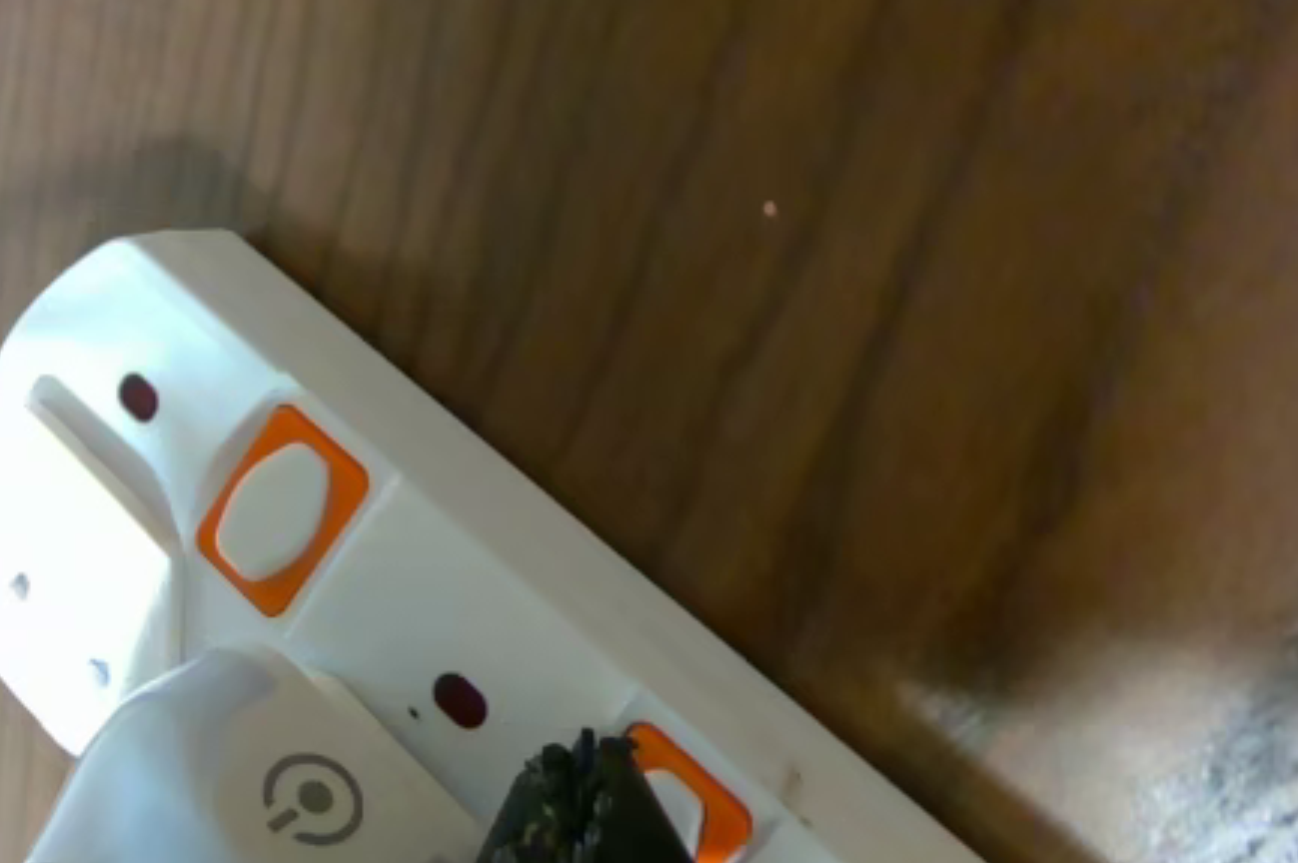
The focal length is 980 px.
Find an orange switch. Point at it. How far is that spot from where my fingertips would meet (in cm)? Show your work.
Where the fingertips would meet: at (543, 850), depth ~ 9.5 cm
Orange switch: at (738, 822), depth ~ 9.7 cm
Forward = object depth - fingertip depth = 9.7 - 9.5 = 0.2 cm
Right of the fingertips ~ 2.0 cm
Down from the fingertips ~ -0.2 cm
Straight-line distance = sqrt(forward**2 + right**2 + down**2) = sqrt(0.2**2 + 2.0**2 + (-0.2)**2) = 2.0 cm
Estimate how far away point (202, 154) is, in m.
0.138
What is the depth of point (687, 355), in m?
0.108
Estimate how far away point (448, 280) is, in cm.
12.2
